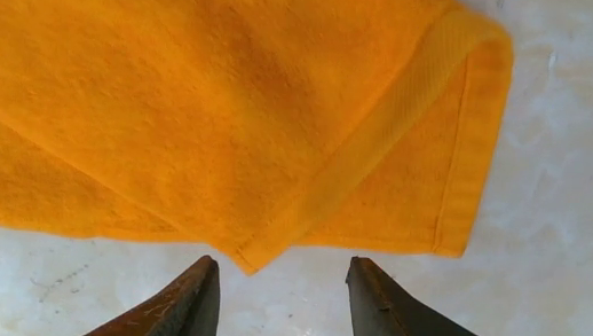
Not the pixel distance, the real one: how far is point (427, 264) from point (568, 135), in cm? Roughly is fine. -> 8 centimeters
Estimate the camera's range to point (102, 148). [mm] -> 188 millimeters
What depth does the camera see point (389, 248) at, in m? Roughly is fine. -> 0.21 meters
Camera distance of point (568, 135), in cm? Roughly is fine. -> 19 centimeters
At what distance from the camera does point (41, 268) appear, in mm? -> 216 millimeters
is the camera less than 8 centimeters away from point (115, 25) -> no
